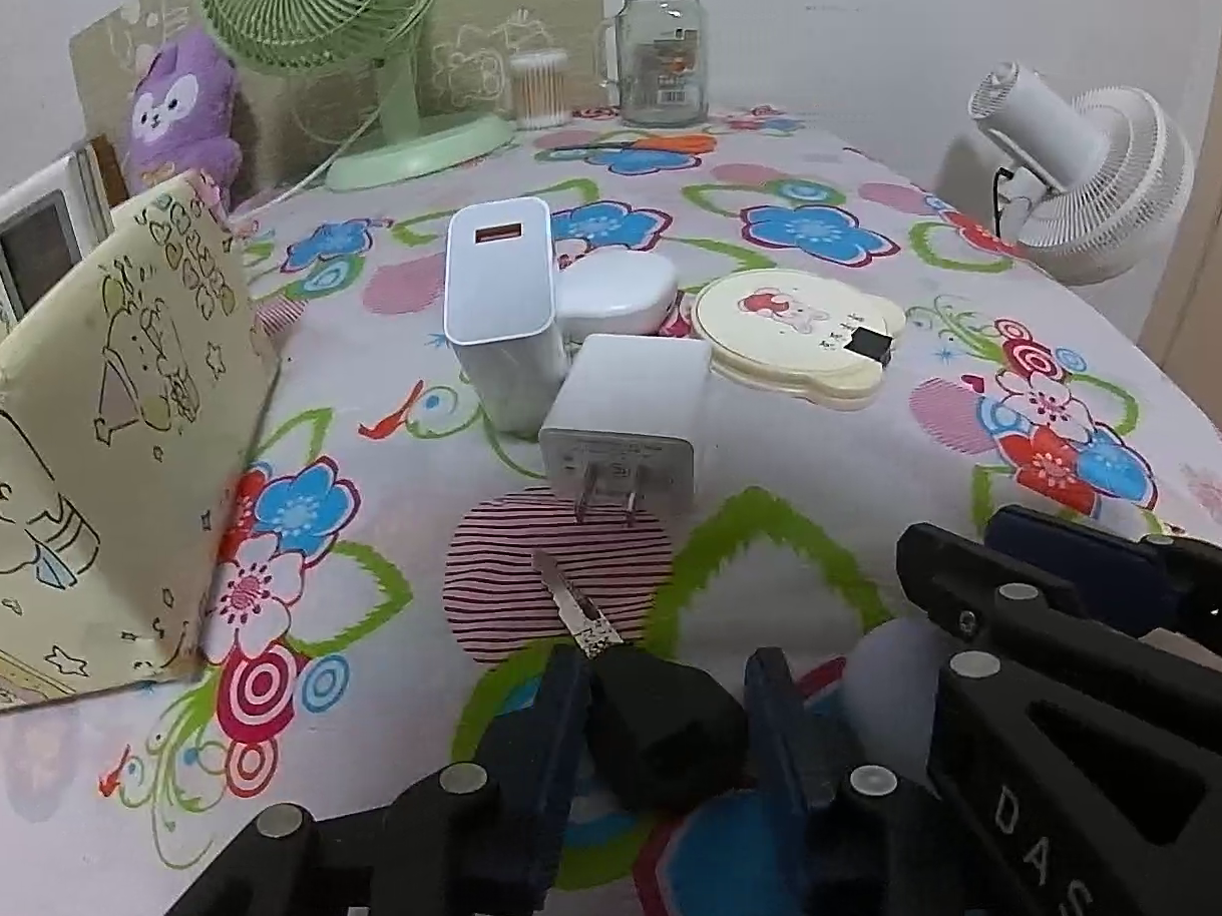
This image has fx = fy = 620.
**width check, the small white plug charger vs 5 cm: is it wider**
no

**Work out how far the small white plug charger @ (623, 430) is from the white fan @ (1102, 185). Give it in cm. Answer in a sentence.**
The small white plug charger @ (623, 430) and the white fan @ (1102, 185) sit about 68.5 cm from each other.

